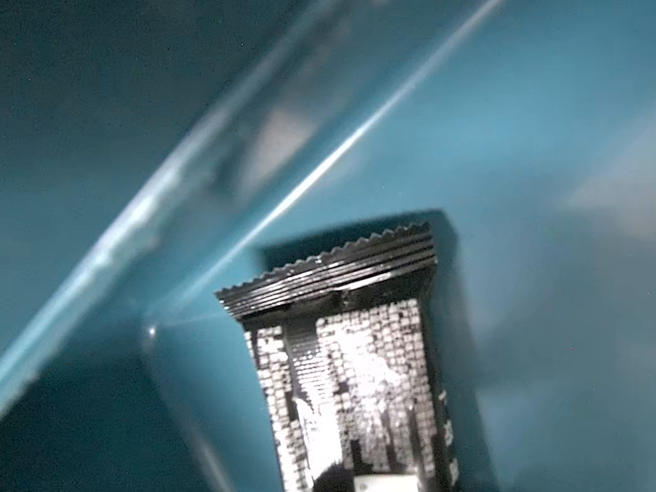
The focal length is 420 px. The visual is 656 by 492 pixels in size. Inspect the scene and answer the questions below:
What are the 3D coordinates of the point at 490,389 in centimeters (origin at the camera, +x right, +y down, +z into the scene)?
(3.8, 3.1, 9.0)

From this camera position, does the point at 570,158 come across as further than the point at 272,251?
No

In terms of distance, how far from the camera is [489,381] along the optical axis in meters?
0.09

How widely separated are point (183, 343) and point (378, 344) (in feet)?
0.23

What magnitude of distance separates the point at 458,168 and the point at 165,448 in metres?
0.11

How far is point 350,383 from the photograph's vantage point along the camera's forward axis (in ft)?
0.31

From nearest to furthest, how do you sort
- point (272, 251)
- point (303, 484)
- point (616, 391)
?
point (616, 391), point (303, 484), point (272, 251)

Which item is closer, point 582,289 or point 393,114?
point 582,289

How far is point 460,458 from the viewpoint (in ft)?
0.30

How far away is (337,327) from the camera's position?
96mm

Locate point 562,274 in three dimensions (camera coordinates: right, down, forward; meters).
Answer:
(0.050, 0.006, 0.082)

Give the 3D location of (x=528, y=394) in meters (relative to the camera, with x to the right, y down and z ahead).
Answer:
(0.045, 0.031, 0.086)

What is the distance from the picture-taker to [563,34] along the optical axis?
80 mm

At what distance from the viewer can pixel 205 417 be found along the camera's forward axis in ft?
0.44

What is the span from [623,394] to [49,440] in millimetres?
128

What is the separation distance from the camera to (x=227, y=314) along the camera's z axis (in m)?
0.13

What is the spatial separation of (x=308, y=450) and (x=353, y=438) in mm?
12

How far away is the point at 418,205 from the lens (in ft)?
0.32

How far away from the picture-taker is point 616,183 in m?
0.08

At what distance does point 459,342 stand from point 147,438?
8.9 centimetres

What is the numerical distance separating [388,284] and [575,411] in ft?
0.16

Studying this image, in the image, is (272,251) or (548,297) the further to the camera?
(272,251)

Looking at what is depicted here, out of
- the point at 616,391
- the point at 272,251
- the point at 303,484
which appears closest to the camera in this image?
the point at 616,391
